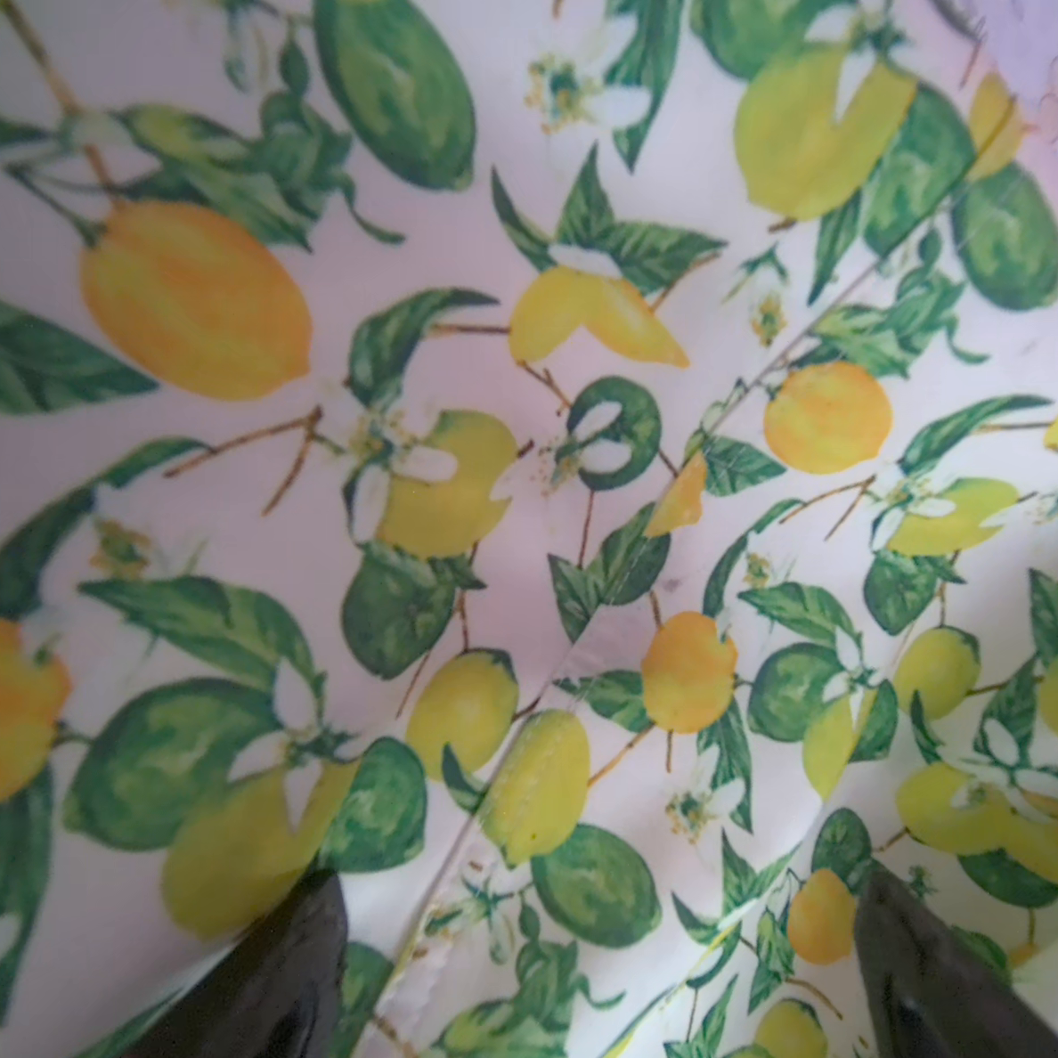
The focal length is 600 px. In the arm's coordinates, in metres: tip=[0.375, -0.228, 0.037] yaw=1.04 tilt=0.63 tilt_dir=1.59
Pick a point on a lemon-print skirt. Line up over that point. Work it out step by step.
Lemon-print skirt: pixel (512, 461)
Spot straight below the gripper: (563, 838)
Gap right in the picture ≈ -0.006 m
Gap up in the picture ≈ 0.063 m
Picture right, in the arm's axes = (cos(yaw), sin(yaw)) = (cos(1.04), sin(1.04)) = (0.506, 0.862)
Picture up, in the arm's axes = (-sin(yaw), cos(yaw)) = (-0.862, 0.506)
Move = gap right * picture right + gap up * picture up = -0.006 * (0.506, 0.862) + 0.063 * (-0.862, 0.506) = (-0.057, 0.027) m
Target = tip + move = (0.375, -0.228) + (-0.057, 0.027) = (0.318, -0.201) m
Length of the move = sqrt((-0.057)^2 + 0.027^2) = 0.063 m
Lined up already (within 0.02 m)? 0.063 >= 0.02, so no
